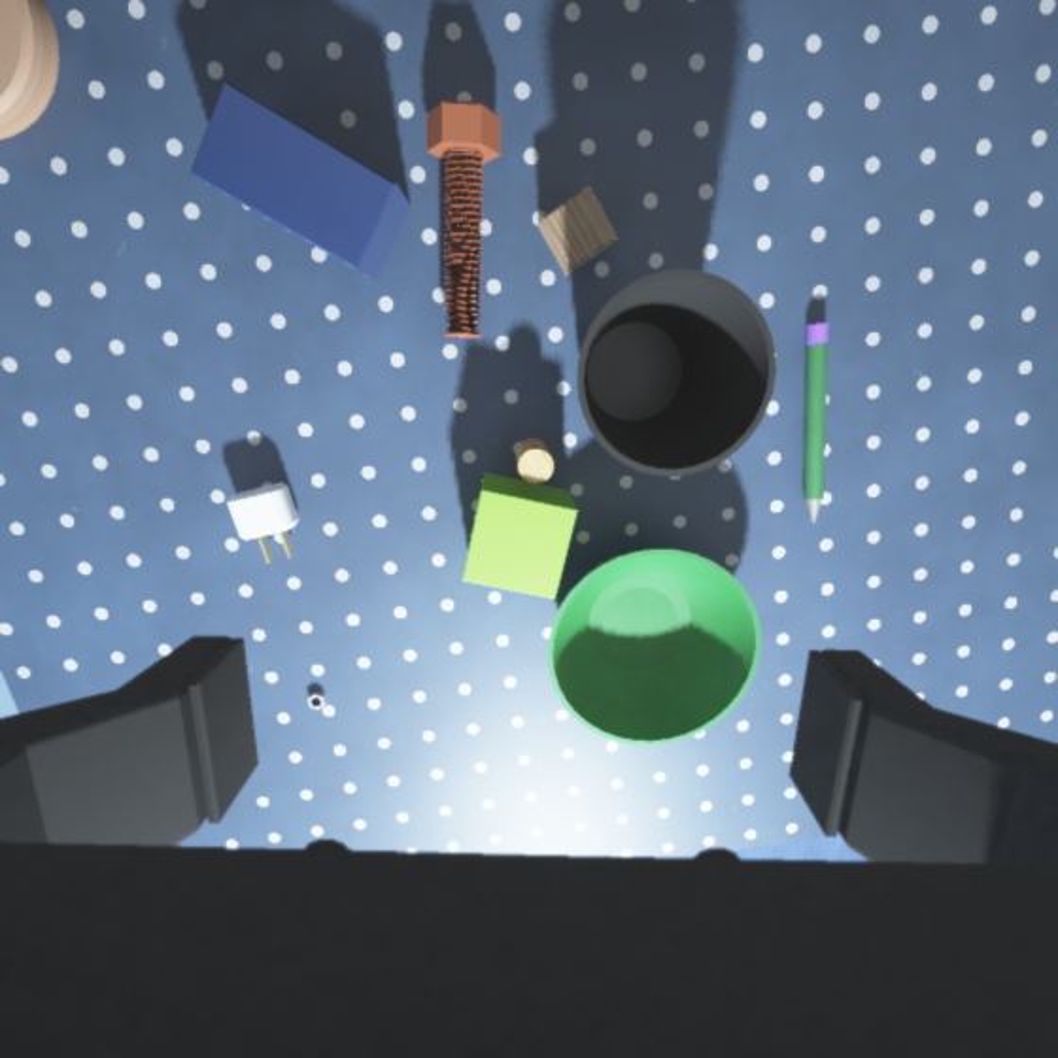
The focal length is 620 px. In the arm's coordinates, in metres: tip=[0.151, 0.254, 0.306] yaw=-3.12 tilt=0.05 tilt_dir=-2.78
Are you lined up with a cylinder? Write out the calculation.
Cylinder: at (533, 461)
Where the gripper would land: (510, 458)
Error right in the picture ≈ 0.012 m
Error up in the picture ≈ 0.004 m
Picture right, in the arm's axes = (cos(yaw), sin(yaw)) = (cos(-3.12), sin(-3.12)) = (-1.000, -0.022)
Picture up, in the arm's axes = (-sin(yaw), cos(yaw)) = (0.022, -1.000)
Move = error right × picture right + error up × picture up = 0.012 × (-1.000, -0.022) + 0.004 × (0.022, -1.000) = (-0.012, -0.004) m
Target = tip + move = (0.151, 0.254) + (-0.012, -0.004) = (0.139, 0.250) m
Distance to move = √((-0.012)² + (-0.004)²) = 0.013 m
Lined up (within 0.02 m)? 0.013 < 0.02, so yes
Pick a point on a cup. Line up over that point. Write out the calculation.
Cup: at (677, 373)
Where the gripper would land: (510, 458)
Error right in the picture ≈ 0.094 m
Error up in the picture ≈ 0.049 m
Picture right, in the arm's axes = (cos(yaw), sin(yaw)) = (cos(-3.12), sin(-3.12)) = (-1.000, -0.022)
Picture up, in the arm's axes = (-sin(yaw), cos(yaw)) = (0.022, -1.000)
Move = error right × picture right + error up × picture up = 0.094 × (-1.000, -0.022) + 0.049 × (0.022, -1.000) = (-0.093, -0.051) m
Target = tip + move = (0.151, 0.254) + (-0.093, -0.051) = (0.058, 0.203) m
Distance to move = √((-0.093)² + (-0.051)²) = 0.106 m
Already lined up (within 0.02 m)? 0.106 ≥ 0.02, so no
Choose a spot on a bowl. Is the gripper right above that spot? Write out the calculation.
Bowl: at (654, 647)
Where the gripper would land: (510, 458)
Error right in the picture ≈ 0.093 m
Error up in the picture ≈ -0.119 m
Picture right, in the arm's axes = (cos(yaw), sin(yaw)) = (cos(-3.12), sin(-3.12)) = (-1.000, -0.022)
Picture up, in the arm's axes = (-sin(yaw), cos(yaw)) = (0.022, -1.000)
Move = error right × picture right + error up × picture up = 0.093 × (-1.000, -0.022) + (-0.119) × (0.022, -1.000) = (-0.096, 0.117) m
Target = tip + move = (0.151, 0.254) + (-0.096, 0.117) = (0.055, 0.371) m
Distance to move = √((-0.096)² + 0.117²) = 0.151 m
Lined up (within 0.02 m)? 0.151 ≥ 0.02, so no
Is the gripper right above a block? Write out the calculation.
Block: at (520, 535)
Where the gripper would land: (510, 458)
Error right in the picture ≈ 0.005 m
Error up in the picture ≈ -0.033 m
Picture right, in the arm's axes = (cos(yaw), sin(yaw)) = (cos(-3.12), sin(-3.12)) = (-1.000, -0.022)
Picture up, in the arm's axes = (-sin(yaw), cos(yaw)) = (0.022, -1.000)
Move = error right × picture right + error up × picture up = 0.005 × (-1.000, -0.022) + (-0.033) × (0.022, -1.000) = (-0.006, 0.033) m
Target = tip + move = (0.151, 0.254) + (-0.006, 0.033) = (0.145, 0.287) m
Distance to move = √((-0.006)² + 0.033²) = 0.034 m
Lined up (within 0.02 m)? 0.034 ≥ 0.02, so no
